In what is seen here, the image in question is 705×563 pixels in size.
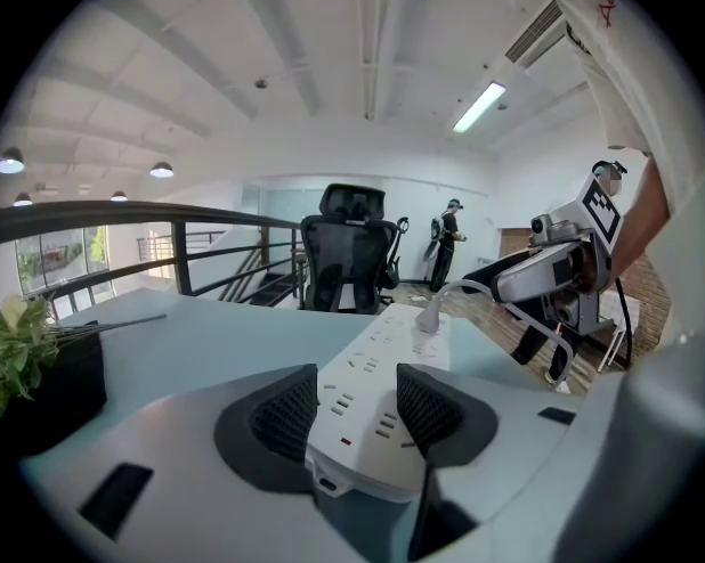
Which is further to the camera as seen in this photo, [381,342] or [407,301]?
[407,301]

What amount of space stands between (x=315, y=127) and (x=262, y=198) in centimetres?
263.4

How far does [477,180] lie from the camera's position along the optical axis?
287.7 cm

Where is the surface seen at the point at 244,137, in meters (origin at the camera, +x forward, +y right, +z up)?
(2.798, -2.431, 3.211)

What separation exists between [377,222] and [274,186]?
4791mm

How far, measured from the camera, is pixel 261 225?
1.237 meters

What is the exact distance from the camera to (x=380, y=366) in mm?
119

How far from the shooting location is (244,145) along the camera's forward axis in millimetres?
2860

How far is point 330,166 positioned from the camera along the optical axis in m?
3.022

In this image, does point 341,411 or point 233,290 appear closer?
point 341,411

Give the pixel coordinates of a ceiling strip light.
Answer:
(481, 108)

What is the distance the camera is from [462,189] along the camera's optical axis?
299.0 cm

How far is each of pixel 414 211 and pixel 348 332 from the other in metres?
3.581

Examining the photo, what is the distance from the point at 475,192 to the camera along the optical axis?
9.690 feet

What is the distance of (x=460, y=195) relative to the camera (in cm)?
303.6

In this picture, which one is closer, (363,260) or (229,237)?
(363,260)

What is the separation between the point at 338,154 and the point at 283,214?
242.5cm

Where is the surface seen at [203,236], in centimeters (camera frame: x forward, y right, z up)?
(353.0, -378.7, 113.6)
